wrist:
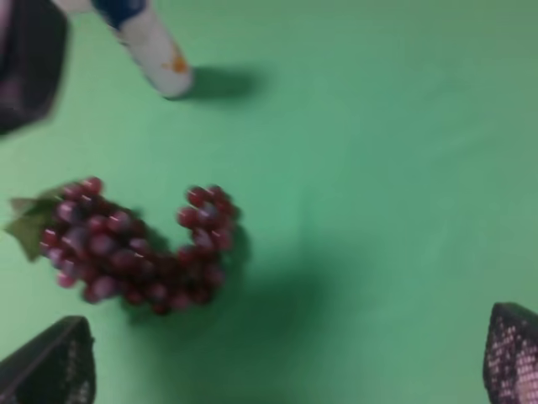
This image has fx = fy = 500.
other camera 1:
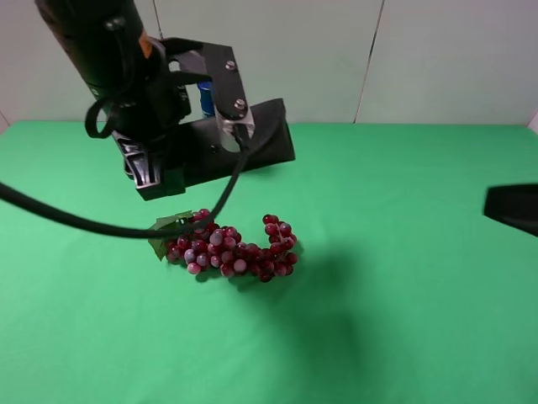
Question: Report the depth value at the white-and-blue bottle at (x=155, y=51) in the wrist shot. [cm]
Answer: 51.0 cm.

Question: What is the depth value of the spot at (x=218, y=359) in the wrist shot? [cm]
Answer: 38.0 cm.

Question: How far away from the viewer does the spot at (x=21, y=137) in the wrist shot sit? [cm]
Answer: 61.9 cm.

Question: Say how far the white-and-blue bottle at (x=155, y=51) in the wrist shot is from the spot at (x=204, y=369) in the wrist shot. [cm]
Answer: 31.3 cm.

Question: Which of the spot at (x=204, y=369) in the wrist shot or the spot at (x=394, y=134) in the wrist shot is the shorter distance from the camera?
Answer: The spot at (x=204, y=369) in the wrist shot.

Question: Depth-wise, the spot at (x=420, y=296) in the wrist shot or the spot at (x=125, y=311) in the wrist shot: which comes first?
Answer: The spot at (x=420, y=296) in the wrist shot.

